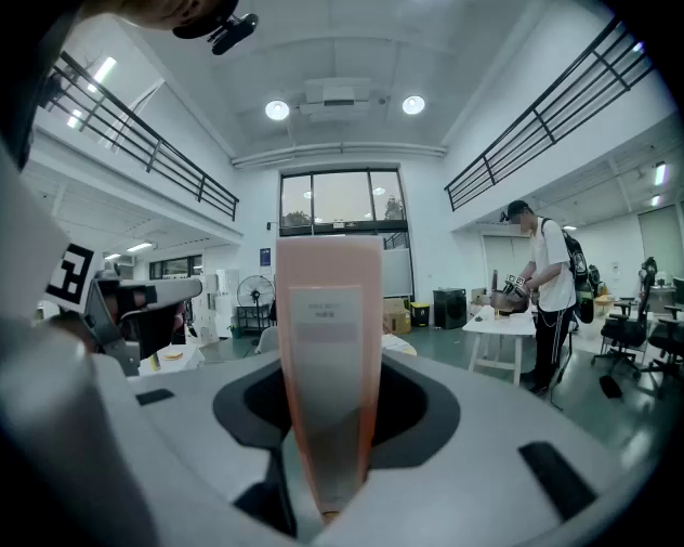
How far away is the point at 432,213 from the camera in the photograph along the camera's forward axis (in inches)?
144.89

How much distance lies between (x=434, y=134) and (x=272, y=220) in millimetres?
5000

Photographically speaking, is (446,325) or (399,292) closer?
(446,325)

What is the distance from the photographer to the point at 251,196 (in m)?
3.75

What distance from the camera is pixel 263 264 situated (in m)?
3.65

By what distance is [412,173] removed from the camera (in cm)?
372.6

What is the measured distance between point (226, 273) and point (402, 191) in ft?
16.14

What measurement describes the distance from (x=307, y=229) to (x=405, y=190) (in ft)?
8.85

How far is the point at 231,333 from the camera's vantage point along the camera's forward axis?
315.1 cm

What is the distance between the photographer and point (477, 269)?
3.61 m

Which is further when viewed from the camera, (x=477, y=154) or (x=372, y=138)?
(x=372, y=138)

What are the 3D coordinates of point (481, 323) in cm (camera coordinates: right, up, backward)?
(109.3, -39.9, -102.9)

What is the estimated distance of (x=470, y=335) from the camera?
2412 mm

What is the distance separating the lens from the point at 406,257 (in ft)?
12.93

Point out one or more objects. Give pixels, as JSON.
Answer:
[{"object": "folder", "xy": [328, 344]}]

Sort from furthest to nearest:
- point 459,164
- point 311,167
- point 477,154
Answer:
point 311,167 → point 459,164 → point 477,154

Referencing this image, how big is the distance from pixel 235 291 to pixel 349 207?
354.2cm

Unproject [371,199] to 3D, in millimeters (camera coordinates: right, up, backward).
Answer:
(786, 1942, -4036)
